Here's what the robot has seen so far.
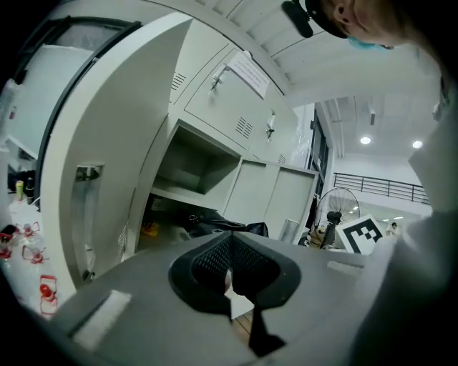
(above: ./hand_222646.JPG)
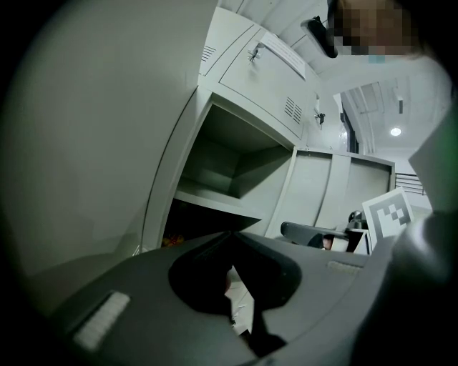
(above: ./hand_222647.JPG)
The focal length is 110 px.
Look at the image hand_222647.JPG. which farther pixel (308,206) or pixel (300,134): Pixel (300,134)
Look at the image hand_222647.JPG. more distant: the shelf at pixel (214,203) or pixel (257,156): Pixel (257,156)
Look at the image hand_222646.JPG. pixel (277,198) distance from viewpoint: 30 cm
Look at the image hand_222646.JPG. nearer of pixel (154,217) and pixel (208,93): Pixel (208,93)
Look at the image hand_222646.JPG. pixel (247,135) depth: 38 cm
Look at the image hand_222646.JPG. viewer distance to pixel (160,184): 37 cm
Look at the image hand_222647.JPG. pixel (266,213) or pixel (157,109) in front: Pixel (157,109)
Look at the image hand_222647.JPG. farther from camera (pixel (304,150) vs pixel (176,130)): Pixel (304,150)
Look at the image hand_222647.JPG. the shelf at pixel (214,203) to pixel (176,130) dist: 18 cm
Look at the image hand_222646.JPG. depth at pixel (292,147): 58 cm
